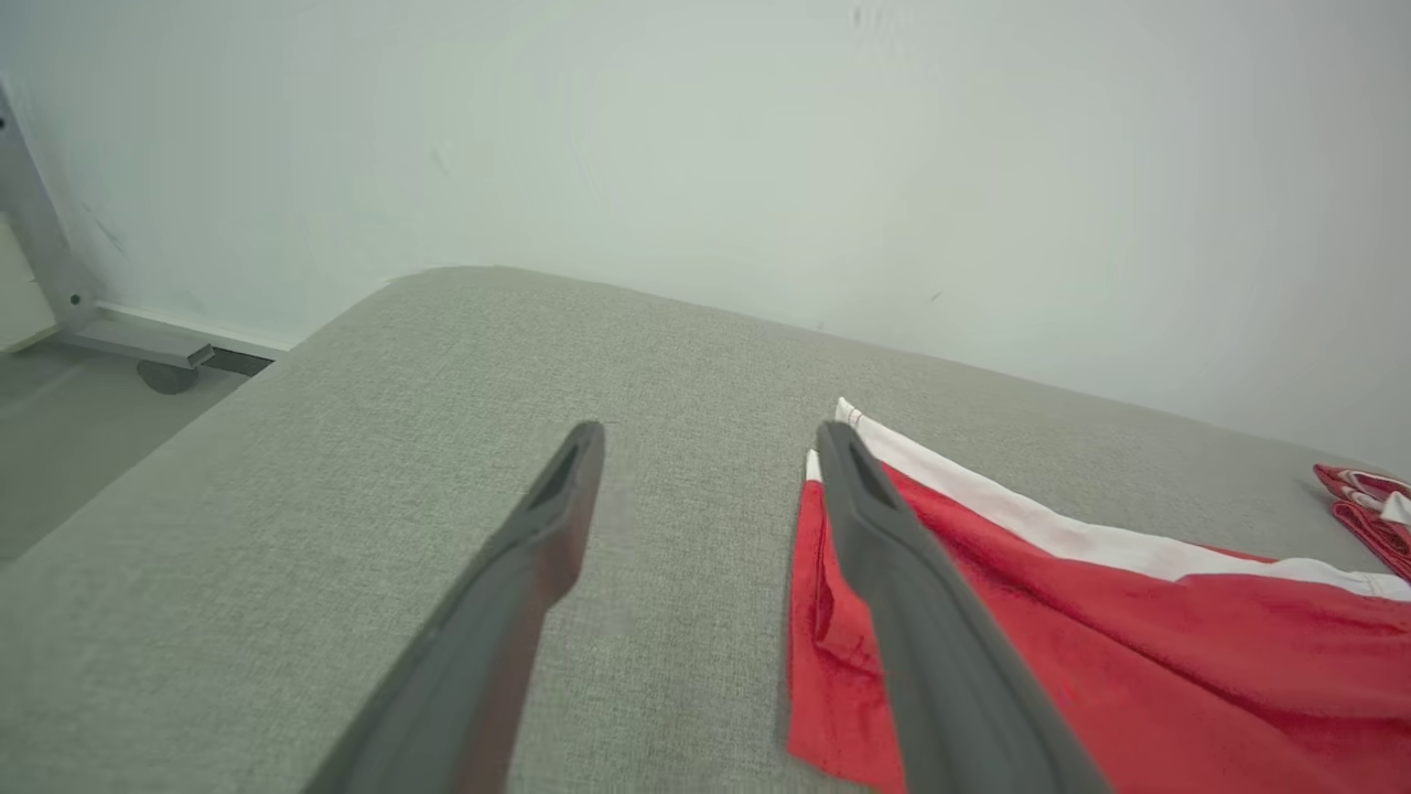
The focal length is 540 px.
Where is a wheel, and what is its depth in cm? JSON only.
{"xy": [169, 378], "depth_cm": 65.6}
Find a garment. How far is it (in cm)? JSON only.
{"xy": [1217, 657], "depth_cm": 21.3}
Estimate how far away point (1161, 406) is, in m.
0.646
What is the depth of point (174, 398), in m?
0.662
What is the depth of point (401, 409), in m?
0.277
